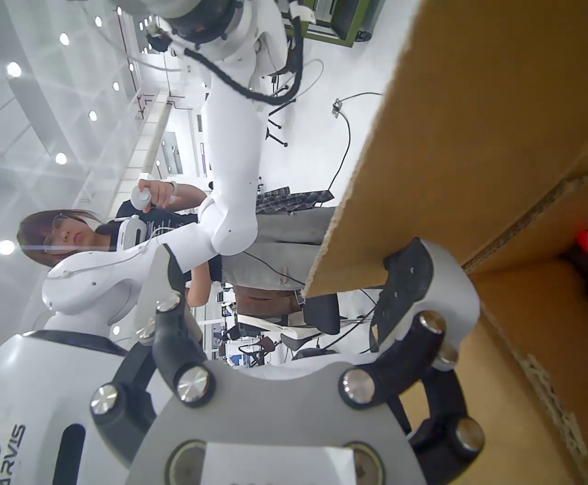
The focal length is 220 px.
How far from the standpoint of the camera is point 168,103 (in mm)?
4840

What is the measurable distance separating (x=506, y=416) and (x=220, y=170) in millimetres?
376

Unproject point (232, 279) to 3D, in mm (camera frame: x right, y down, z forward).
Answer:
(-194, 151, 783)

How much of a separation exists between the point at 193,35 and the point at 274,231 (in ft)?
2.274

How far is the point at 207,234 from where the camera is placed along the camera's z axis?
423mm

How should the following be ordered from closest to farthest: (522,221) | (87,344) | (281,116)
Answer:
(522,221)
(87,344)
(281,116)

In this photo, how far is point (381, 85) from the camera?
121.0 centimetres

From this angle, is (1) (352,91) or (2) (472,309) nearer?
(2) (472,309)

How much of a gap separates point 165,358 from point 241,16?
23.5 centimetres

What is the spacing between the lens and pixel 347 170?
1585 mm

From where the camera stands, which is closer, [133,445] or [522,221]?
[133,445]

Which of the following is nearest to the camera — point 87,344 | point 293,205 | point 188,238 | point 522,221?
point 522,221

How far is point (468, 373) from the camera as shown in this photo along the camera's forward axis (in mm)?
141

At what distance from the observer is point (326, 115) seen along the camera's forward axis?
1840 mm

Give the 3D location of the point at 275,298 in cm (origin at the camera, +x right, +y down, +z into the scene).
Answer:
(-7.0, 38.2, 136.0)

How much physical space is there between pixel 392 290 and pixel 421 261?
0.060ft

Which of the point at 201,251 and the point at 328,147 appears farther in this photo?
the point at 328,147

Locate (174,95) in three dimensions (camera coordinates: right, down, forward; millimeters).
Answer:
(-2550, -3224, 4797)

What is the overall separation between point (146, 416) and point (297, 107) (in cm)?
279.8

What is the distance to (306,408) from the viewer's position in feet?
0.170

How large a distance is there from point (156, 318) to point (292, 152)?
9.024 ft

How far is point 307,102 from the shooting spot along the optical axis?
2173 millimetres

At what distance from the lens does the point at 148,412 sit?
0.219 feet
